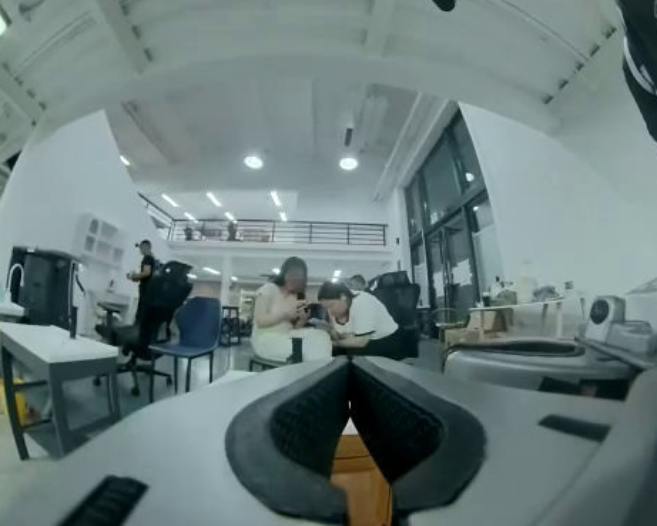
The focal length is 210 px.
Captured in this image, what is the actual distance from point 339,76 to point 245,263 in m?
5.673

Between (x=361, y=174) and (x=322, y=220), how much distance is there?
186.5 cm

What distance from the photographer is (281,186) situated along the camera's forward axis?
6.318 meters

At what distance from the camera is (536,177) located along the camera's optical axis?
66.41 inches

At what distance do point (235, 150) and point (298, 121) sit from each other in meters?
2.011

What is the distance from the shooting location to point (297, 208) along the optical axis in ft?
21.865

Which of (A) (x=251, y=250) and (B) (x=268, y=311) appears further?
(A) (x=251, y=250)

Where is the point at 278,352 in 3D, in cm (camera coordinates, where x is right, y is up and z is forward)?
(-32.3, -57.6, 133.1)

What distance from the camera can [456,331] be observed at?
7.316ft

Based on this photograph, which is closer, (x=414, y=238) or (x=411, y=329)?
(x=411, y=329)

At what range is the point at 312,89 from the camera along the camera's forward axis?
3655mm

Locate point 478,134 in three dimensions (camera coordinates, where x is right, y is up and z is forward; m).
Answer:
(2.290, 1.977, 2.538)

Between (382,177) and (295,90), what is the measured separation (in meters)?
3.331

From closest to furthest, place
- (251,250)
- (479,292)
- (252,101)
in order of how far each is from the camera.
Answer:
(479,292) < (252,101) < (251,250)

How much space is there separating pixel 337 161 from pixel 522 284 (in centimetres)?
557.8

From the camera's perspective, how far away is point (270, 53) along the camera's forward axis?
43.08 inches

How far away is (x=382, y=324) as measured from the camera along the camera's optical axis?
1475mm

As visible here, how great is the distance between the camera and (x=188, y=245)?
575.9cm

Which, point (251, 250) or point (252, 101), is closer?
point (252, 101)

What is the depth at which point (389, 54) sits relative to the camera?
110.7cm

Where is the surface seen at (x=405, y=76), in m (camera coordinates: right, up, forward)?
(0.547, 1.385, 1.206)

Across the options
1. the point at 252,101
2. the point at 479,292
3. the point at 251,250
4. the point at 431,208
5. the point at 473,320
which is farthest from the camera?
the point at 251,250

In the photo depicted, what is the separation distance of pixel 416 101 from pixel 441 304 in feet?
14.204
